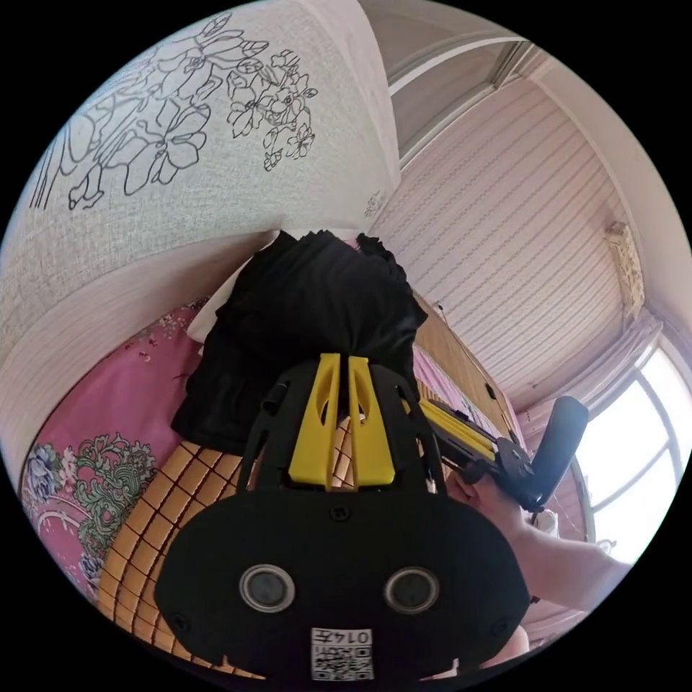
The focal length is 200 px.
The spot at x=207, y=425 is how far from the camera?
220 mm
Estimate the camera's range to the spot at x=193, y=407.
218 mm
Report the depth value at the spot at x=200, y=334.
271 mm
